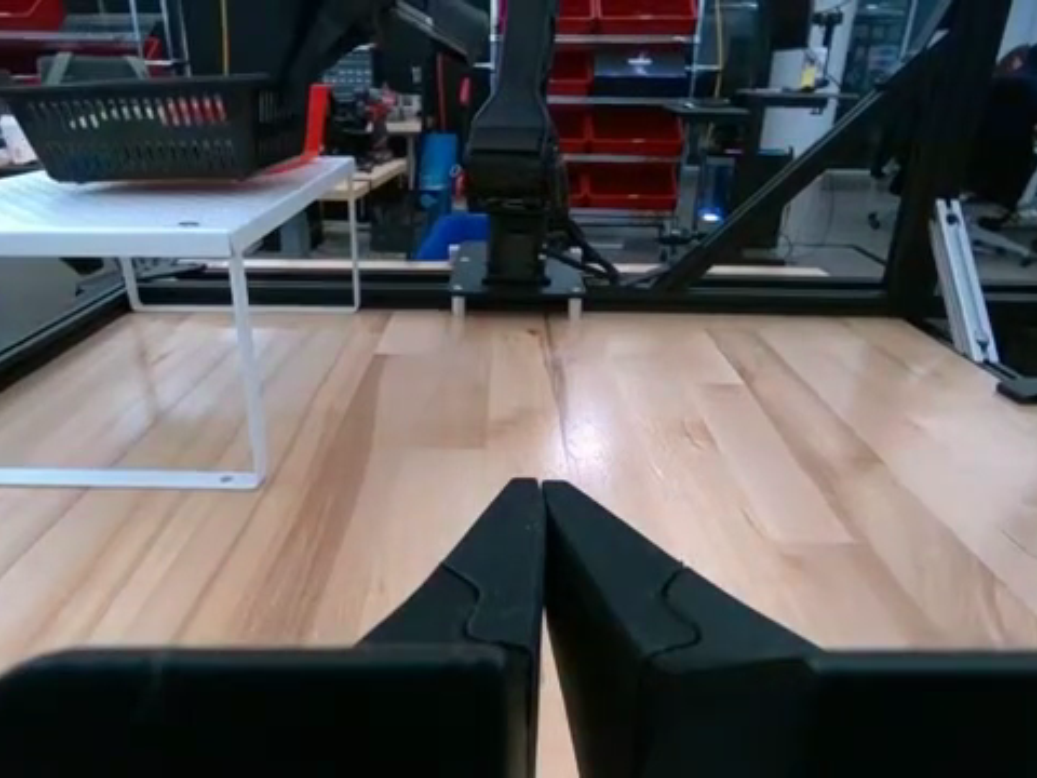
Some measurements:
<question>Okay, and how long is the basket at column 173, row 128? Reply in plain English.</question>
<answer>162 millimetres, roughly.</answer>
<question>Any idea how wide the basket at column 173, row 128 is? Reply in plain English.</question>
<answer>Just about 53 millimetres.</answer>
<question>I'd like the distance from the camera to the basket at column 173, row 128. Reply in plain English.</question>
<answer>Roughly 398 millimetres.</answer>
